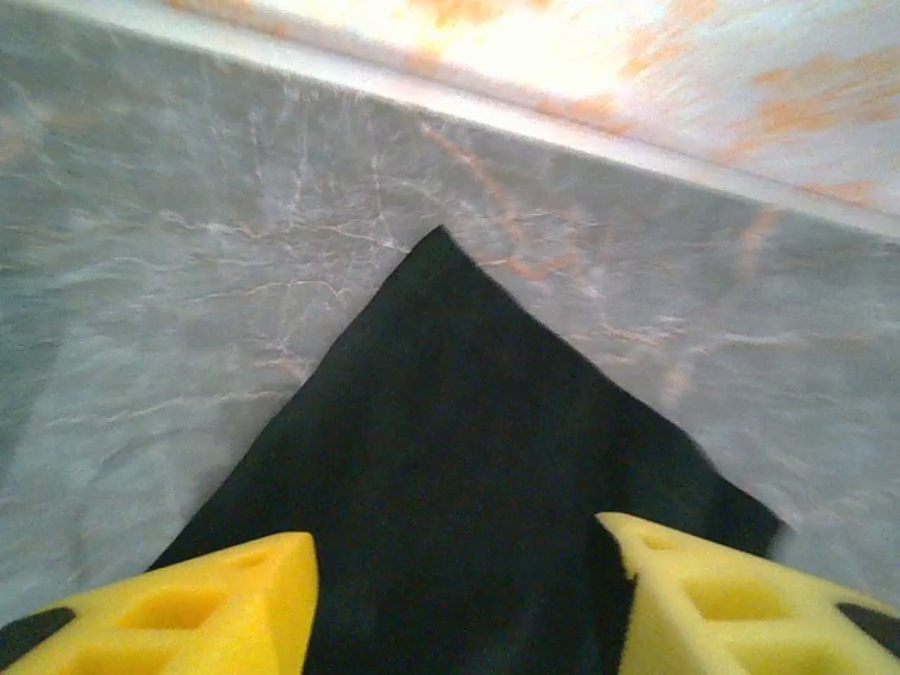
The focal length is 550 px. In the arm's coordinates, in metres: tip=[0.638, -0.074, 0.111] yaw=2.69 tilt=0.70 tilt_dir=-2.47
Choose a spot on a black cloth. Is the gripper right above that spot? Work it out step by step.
Black cloth: at (447, 456)
Where the gripper would land: (362, 496)
Gap right in the picture ≈ 0.027 m
Gap up in the picture ≈ 0.012 m
Picture right, in the arm's axes = (cos(yaw), sin(yaw)) = (cos(2.69), sin(2.69)) = (-0.900, 0.436)
Picture up, in the arm's axes = (-sin(yaw), cos(yaw)) = (-0.436, -0.900)
Move = gap right * picture right + gap up * picture up = 0.027 * (-0.900, 0.436) + 0.012 * (-0.436, -0.900) = (-0.030, 0.001) m
Goal = tip + move = (0.638, -0.074) + (-0.030, 0.001) = (0.608, -0.073) m
Length of the move = sqrt((-0.030)^2 + 0.001^2) = 0.030 m
Lined up (within 0.02 m)? 0.030 >= 0.02, so no
